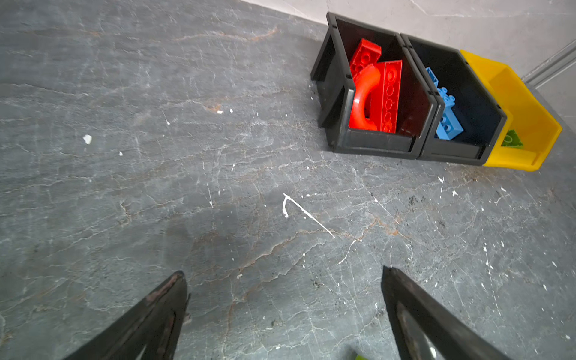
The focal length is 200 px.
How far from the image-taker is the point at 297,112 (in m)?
0.29

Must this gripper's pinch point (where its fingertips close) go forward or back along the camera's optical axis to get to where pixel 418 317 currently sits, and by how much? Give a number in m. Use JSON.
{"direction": "back", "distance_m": 0.021}

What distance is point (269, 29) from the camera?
36.4cm

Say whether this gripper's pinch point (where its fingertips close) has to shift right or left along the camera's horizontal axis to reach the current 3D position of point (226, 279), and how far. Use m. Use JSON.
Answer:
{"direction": "left", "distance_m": 0.052}

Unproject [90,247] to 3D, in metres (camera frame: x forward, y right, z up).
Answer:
(0.161, -0.158, -0.057)

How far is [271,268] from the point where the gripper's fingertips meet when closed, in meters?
0.10

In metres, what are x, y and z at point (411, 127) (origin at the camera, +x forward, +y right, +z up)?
(0.262, 0.161, 0.052)

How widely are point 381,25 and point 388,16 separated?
0.02m

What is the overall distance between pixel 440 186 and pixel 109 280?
388 millimetres

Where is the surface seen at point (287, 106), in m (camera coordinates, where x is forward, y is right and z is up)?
(0.287, -0.001, 0.085)

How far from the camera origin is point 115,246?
0.17 meters

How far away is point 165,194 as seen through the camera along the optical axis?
0.19 m

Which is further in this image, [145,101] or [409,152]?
[409,152]

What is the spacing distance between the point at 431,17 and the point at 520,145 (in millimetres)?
330

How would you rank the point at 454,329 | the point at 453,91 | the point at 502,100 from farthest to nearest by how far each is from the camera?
the point at 502,100 → the point at 453,91 → the point at 454,329

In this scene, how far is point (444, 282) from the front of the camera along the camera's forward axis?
22.4cm

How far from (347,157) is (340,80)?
9.1cm

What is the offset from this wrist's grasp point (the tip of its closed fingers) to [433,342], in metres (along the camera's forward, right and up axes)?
(-0.028, 0.049, -0.002)

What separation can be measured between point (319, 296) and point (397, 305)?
11.5 cm

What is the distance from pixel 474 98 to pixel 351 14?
30.3cm

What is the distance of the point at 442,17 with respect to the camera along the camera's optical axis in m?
0.46

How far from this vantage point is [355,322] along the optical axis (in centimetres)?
18.3

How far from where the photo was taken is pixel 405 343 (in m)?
0.08

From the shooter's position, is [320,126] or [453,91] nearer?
[320,126]

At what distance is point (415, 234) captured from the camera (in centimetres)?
24.4

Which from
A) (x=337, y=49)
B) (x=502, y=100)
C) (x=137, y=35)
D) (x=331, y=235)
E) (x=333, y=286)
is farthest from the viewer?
(x=502, y=100)

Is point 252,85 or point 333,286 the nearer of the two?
point 333,286
